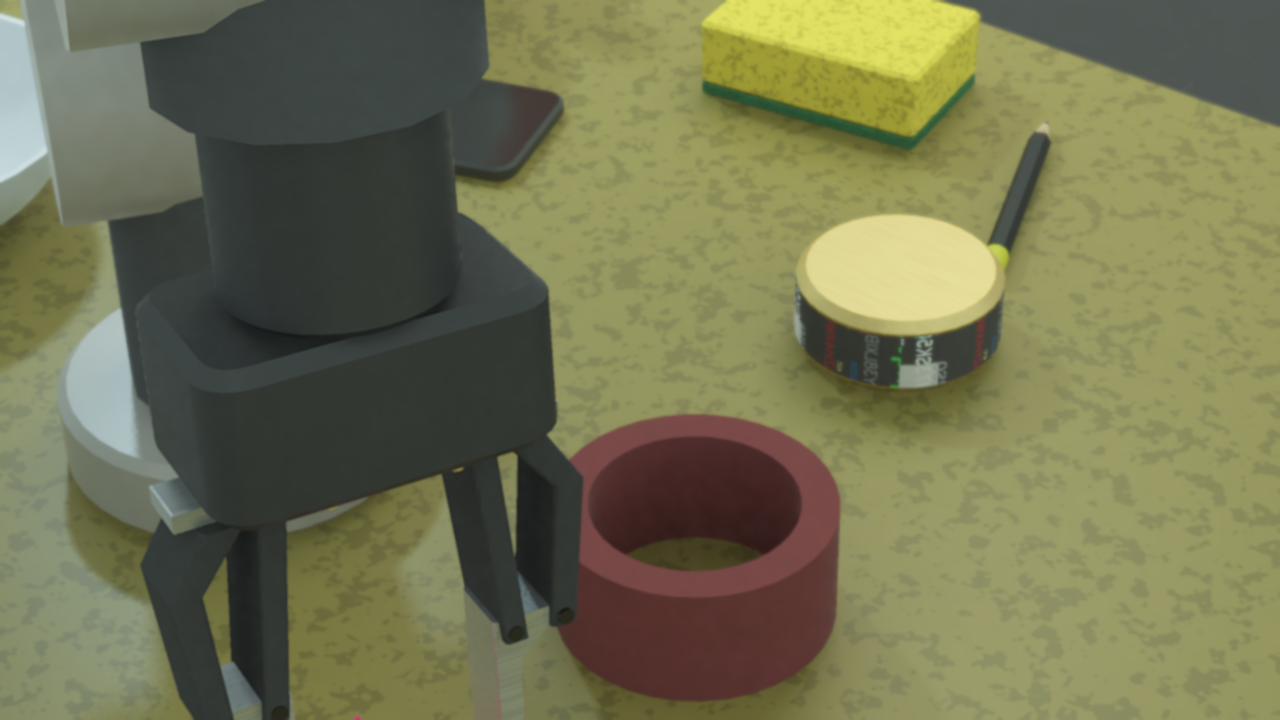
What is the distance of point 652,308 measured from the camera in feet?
3.697

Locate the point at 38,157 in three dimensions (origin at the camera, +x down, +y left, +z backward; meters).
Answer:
(-0.085, 0.254, -1.126)

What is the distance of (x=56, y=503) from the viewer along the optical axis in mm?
1026

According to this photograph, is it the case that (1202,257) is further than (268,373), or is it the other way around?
(1202,257)

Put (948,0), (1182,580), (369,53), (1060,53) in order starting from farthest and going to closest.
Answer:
(948,0) > (1060,53) > (1182,580) > (369,53)

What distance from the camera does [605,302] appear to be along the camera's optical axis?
1131 mm

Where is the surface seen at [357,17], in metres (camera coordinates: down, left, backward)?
(-0.075, 0.062, -0.582)

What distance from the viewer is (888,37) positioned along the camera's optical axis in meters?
1.235

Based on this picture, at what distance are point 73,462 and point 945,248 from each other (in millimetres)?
361

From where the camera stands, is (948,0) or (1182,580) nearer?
(1182,580)

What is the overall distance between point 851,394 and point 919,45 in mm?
224

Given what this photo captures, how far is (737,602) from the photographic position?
90.7 centimetres

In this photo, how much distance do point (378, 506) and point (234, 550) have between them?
342mm

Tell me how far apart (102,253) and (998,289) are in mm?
390

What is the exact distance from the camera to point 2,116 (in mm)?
1225

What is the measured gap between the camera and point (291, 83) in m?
0.586

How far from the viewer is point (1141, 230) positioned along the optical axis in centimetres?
117.0
